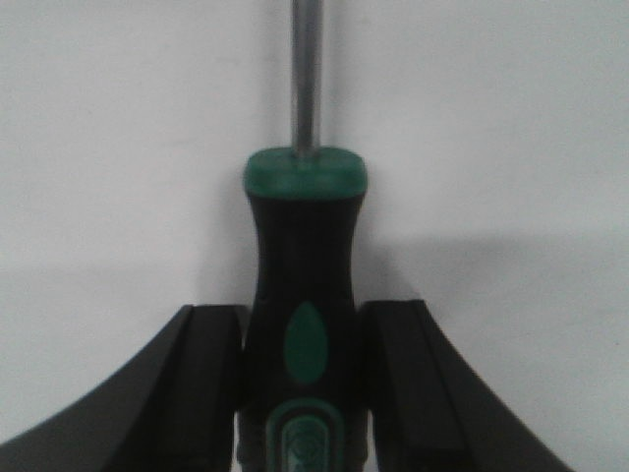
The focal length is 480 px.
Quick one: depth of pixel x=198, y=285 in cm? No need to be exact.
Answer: Approximately 13 centimeters
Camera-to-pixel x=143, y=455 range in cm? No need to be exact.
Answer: Approximately 7 centimeters
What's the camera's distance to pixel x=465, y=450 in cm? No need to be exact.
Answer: Approximately 7 centimeters
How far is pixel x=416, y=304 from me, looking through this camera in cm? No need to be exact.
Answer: Approximately 10 centimeters
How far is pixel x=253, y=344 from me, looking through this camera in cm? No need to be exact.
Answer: Approximately 10 centimeters
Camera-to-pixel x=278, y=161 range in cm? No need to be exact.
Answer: Approximately 9 centimeters
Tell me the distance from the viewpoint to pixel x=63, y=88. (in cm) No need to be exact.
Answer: Approximately 11 centimeters
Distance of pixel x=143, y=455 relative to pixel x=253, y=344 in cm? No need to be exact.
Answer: Approximately 3 centimeters
